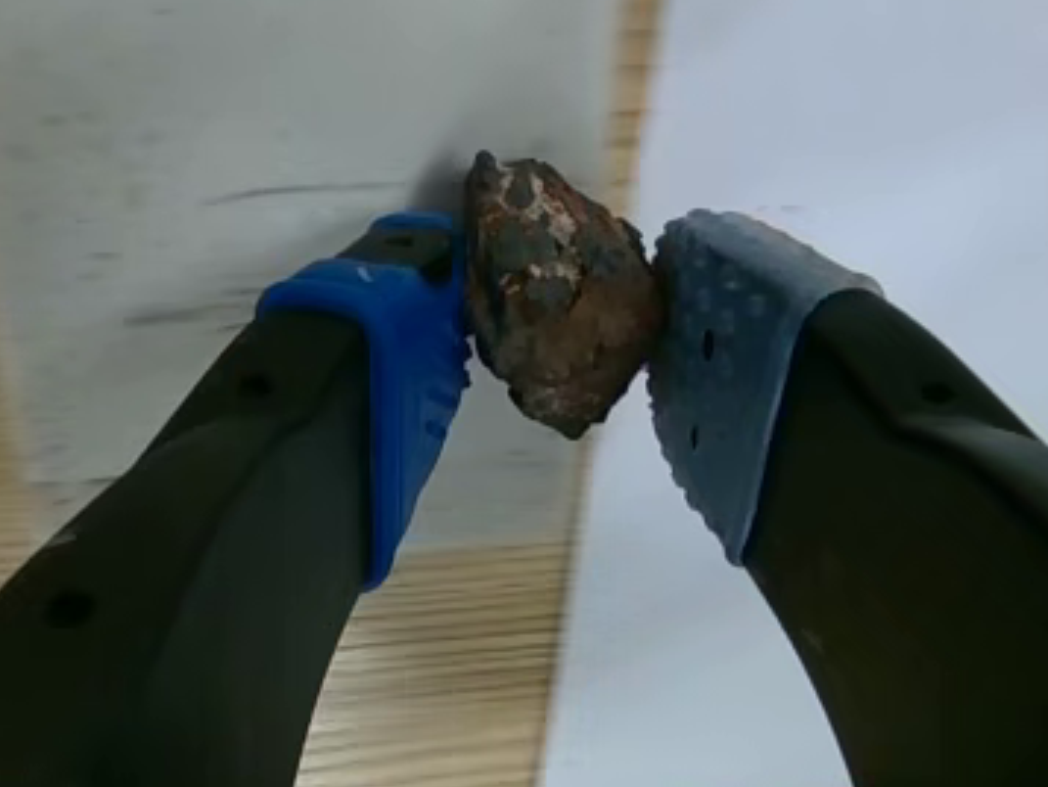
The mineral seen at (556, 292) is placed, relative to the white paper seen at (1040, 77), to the left in this shot.
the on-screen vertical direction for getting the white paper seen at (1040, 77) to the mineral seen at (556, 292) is down
